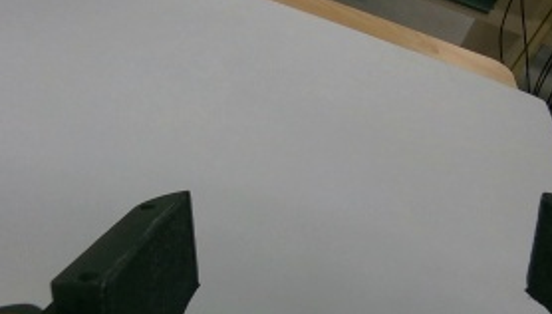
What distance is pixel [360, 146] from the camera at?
~269 mm

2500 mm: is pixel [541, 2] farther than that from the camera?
No

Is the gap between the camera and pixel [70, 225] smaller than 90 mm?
No

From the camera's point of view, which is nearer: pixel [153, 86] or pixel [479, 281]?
Pixel [479, 281]

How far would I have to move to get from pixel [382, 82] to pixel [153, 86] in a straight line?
~166 mm

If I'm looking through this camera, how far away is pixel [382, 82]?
~331 mm

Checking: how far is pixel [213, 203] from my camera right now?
~214 mm

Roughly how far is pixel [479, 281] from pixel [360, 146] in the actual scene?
~106 mm

